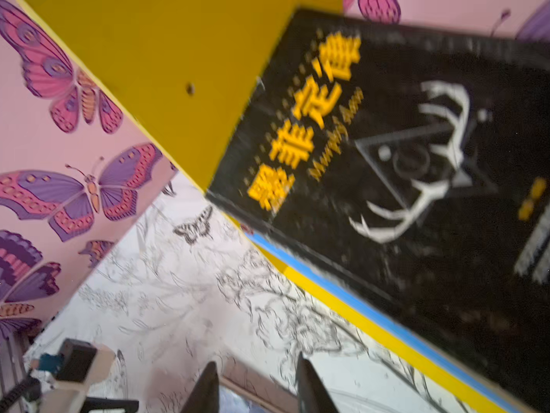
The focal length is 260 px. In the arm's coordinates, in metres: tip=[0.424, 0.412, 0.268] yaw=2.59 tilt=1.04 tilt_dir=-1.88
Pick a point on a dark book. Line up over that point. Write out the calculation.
Dark book: at (430, 159)
Spot straight below the gripper: (337, 383)
Gap right in the picture ≈ 0.088 m
Gap up in the picture ≈ 0.094 m
Picture right, in the arm's axes = (cos(yaw), sin(yaw)) = (cos(2.59), sin(2.59)) = (-0.852, 0.524)
Picture up, in the arm's axes = (-sin(yaw), cos(yaw)) = (-0.524, -0.852)
Move = gap right * picture right + gap up * picture up = 0.088 * (-0.852, 0.524) + 0.094 * (-0.524, -0.852) = (-0.124, -0.034) m
Goal = tip + move = (0.424, 0.412) + (-0.124, -0.034) = (0.300, 0.378) m
Length of the move = sqrt((-0.124)^2 + (-0.034)^2) = 0.129 m
Lined up before the move (within 0.02 m)? 0.129 >= 0.02, so no
